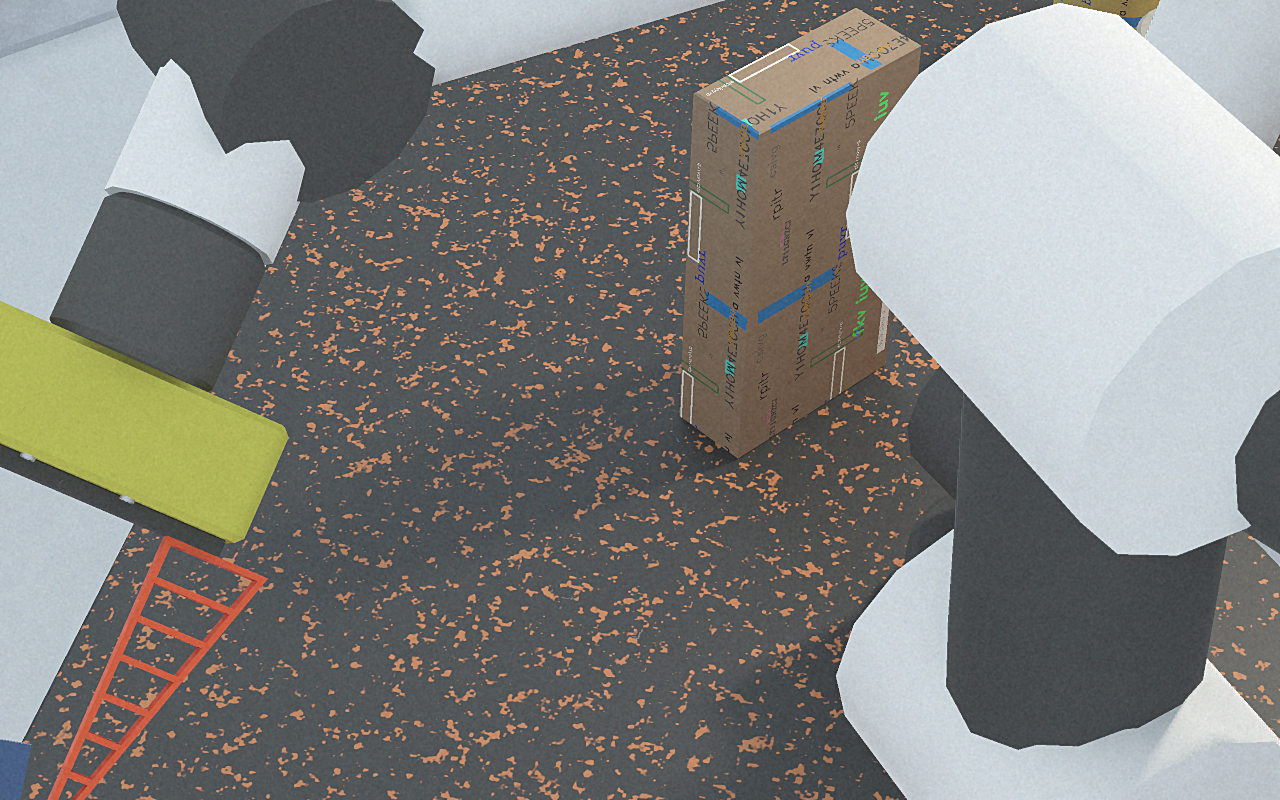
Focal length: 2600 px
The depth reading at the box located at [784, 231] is 43.5 inches.
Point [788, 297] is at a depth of 44.7 inches.
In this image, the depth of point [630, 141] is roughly 53.4 inches.
